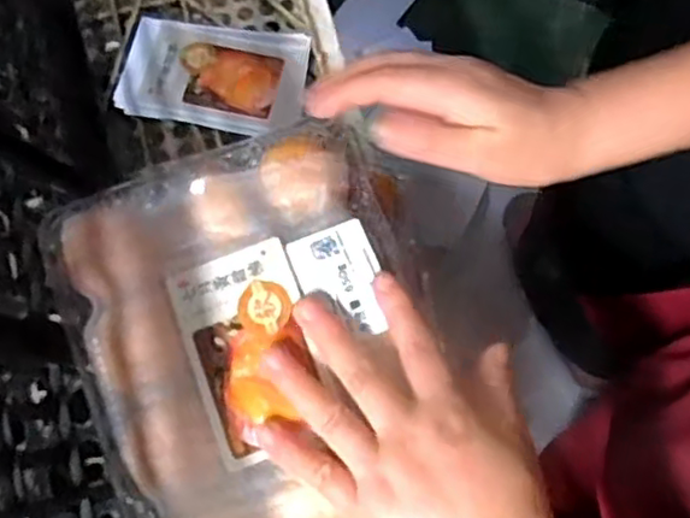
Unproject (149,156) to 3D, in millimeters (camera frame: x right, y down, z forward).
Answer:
(-139, -76, 563)

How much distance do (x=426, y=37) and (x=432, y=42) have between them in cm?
1.6

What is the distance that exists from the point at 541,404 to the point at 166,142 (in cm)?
45.6

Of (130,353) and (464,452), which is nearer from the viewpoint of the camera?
(464,452)

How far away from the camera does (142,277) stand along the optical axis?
0.396 metres

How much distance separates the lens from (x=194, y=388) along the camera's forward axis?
37.8 cm

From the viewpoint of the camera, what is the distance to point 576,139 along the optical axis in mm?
362

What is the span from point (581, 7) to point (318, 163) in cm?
61.6

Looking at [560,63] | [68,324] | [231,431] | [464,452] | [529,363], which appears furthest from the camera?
[560,63]

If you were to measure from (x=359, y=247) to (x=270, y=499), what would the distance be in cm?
12.7

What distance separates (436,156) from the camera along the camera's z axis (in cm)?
36.4

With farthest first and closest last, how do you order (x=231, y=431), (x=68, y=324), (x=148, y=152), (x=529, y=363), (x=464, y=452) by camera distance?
(x=529, y=363) > (x=148, y=152) > (x=68, y=324) > (x=231, y=431) > (x=464, y=452)

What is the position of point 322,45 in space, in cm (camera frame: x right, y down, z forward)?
(-1.6, -16.4, 57.6)

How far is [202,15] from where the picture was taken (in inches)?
22.91

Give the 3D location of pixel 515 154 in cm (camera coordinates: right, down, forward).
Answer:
(8.4, -5.1, 36.2)

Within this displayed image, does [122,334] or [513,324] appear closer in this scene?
[122,334]

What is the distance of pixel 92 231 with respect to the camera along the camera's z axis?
0.405m

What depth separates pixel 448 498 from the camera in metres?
0.324

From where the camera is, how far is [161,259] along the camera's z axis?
397 mm

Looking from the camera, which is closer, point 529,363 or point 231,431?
point 231,431

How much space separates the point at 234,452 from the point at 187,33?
33.5cm

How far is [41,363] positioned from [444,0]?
702 mm

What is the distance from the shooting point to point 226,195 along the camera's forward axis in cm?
40.0
